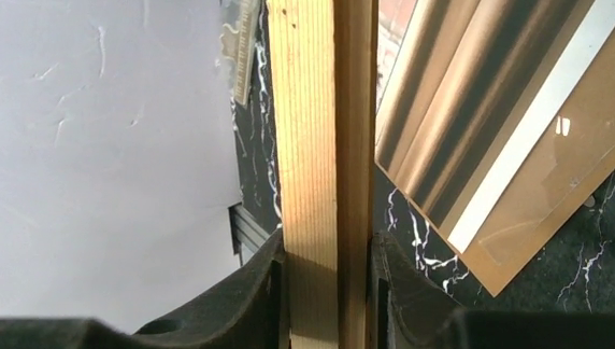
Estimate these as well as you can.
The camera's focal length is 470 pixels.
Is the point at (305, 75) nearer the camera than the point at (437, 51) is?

yes

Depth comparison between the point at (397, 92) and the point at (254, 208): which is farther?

point at (254, 208)

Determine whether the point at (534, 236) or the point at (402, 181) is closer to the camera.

point at (534, 236)

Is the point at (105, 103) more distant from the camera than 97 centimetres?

no

